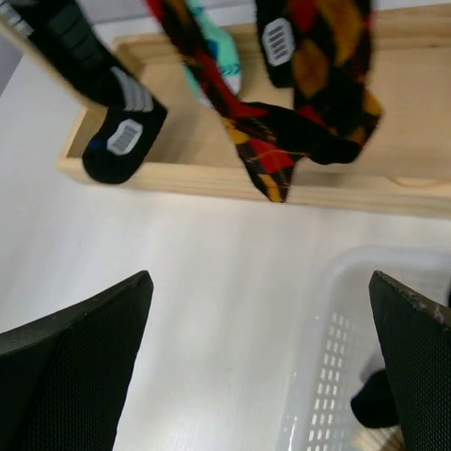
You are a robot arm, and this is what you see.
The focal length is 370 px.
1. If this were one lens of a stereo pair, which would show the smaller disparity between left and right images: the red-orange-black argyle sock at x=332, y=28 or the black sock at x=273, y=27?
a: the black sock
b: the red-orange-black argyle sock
a
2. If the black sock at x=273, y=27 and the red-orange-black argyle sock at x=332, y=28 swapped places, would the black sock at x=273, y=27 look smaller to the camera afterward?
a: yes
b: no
b
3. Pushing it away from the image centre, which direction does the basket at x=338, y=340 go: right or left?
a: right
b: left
a
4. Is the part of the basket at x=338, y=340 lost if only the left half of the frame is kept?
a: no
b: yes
b
